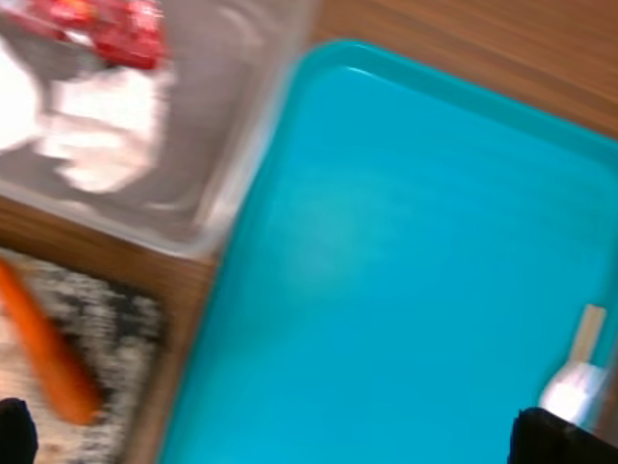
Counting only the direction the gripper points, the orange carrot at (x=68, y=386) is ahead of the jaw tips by 18 cm.
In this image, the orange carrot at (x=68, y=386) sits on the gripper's left.
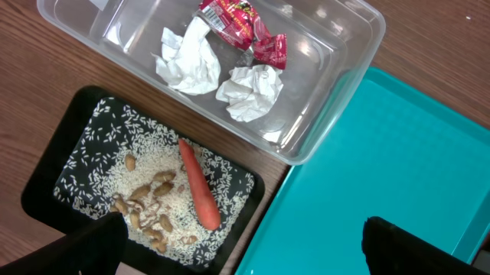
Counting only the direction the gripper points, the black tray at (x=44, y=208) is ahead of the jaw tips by 19 cm.
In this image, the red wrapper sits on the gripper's left.
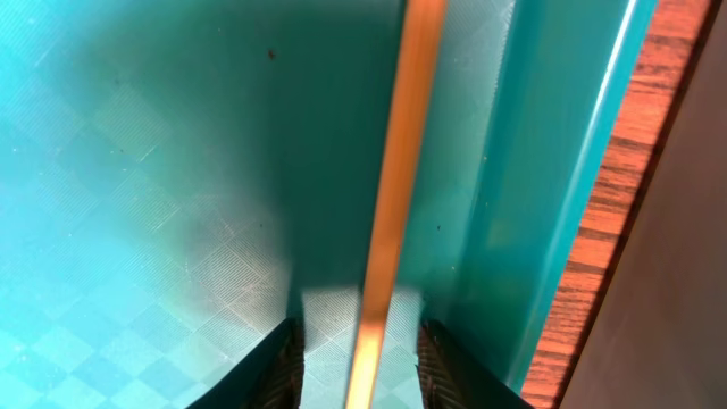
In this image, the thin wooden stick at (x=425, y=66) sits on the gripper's right.
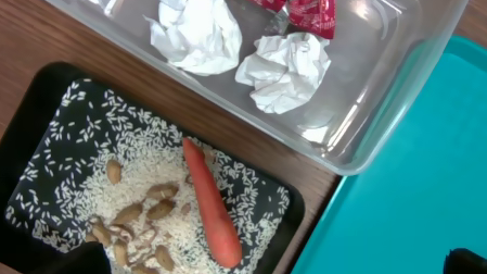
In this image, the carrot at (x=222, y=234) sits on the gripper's left.
